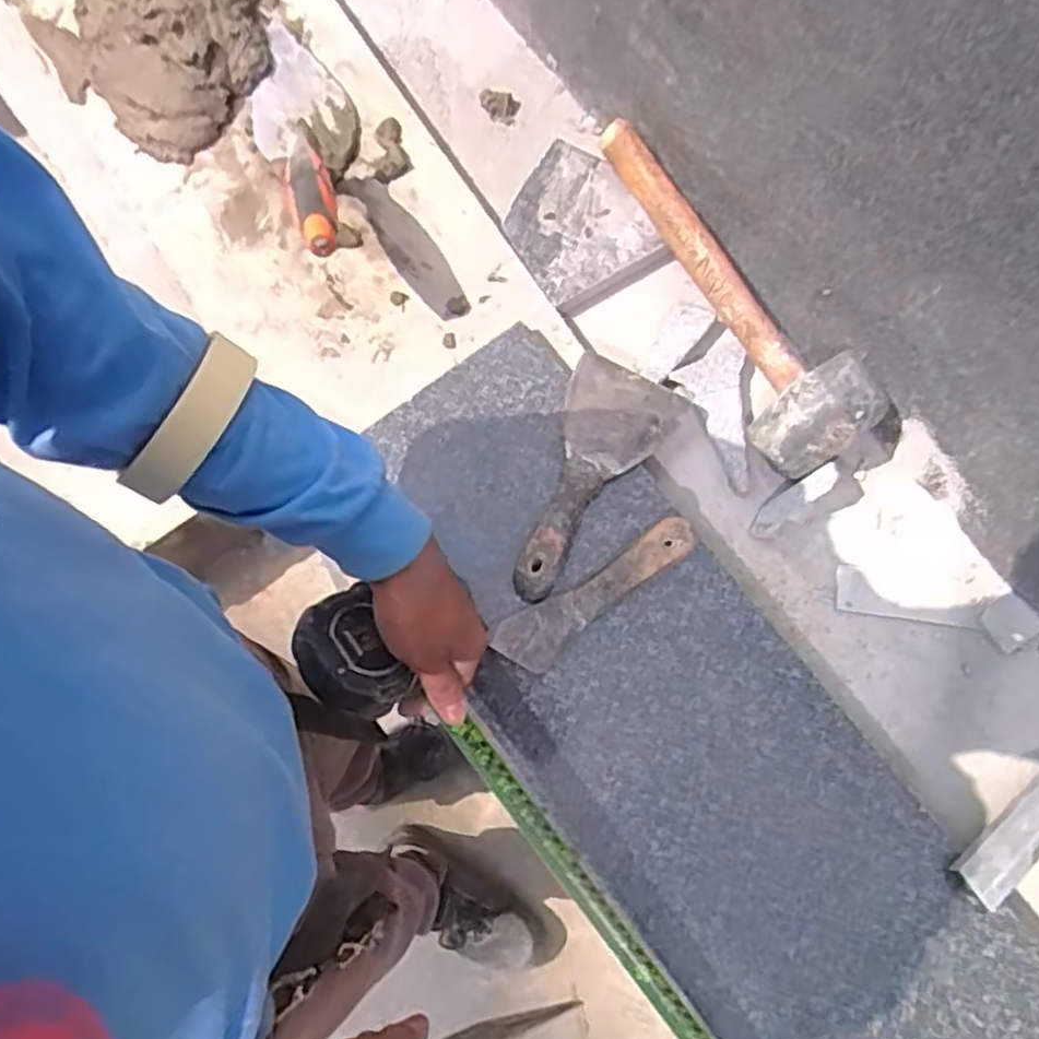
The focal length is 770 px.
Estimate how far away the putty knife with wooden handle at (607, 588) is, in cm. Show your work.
Opposite edges: (508, 660), (680, 517)
Real size ≈ 16.7 cm
Apparent size = √((680 − 508)² + (660 − 517)²) = 224 px
Depth = focal length × real size ÷ apparent size = 770 × 16.7 ÷ 224 = 57.4 cm
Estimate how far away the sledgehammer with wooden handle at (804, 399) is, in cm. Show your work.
Opposite edges: (602, 136), (884, 459)
Real size ≈ 33.9 cm
Apparent size = √((884 − 602)² + (459 − 136)²) = 429 px
Depth = focal length × real size ÷ apparent size = 770 × 33.9 ÷ 429 = 60.8 cm
